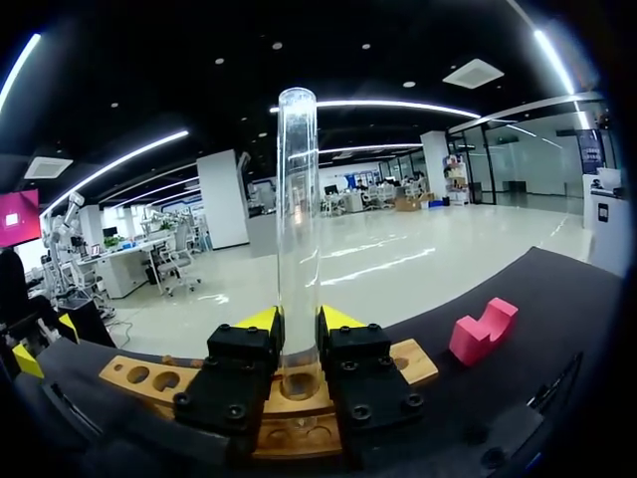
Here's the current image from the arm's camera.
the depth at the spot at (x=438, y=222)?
372.4 cm

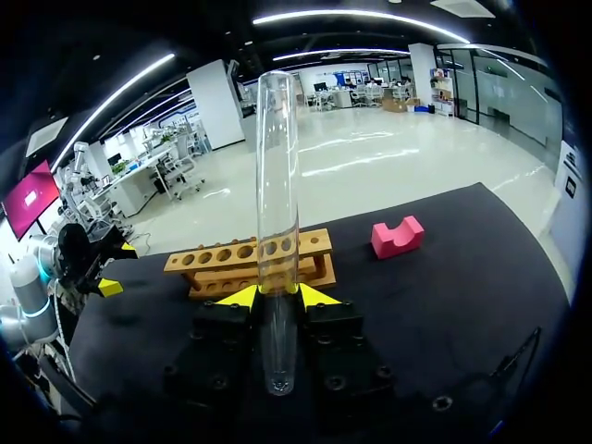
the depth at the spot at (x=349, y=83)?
531.9 cm

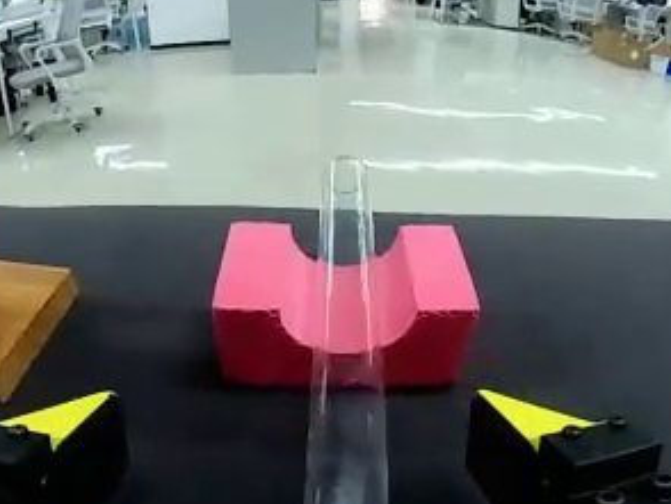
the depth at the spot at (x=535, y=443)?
8.0 cm

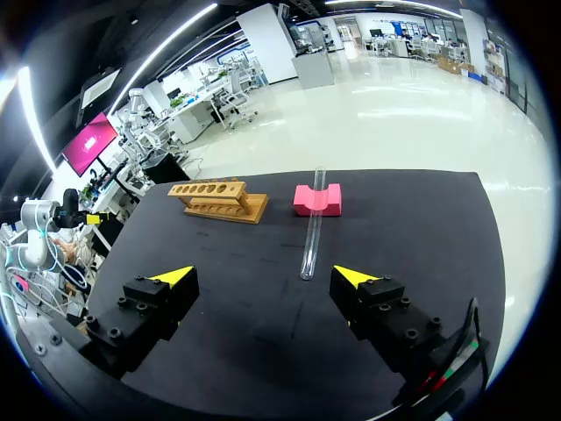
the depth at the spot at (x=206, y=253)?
36.3 cm

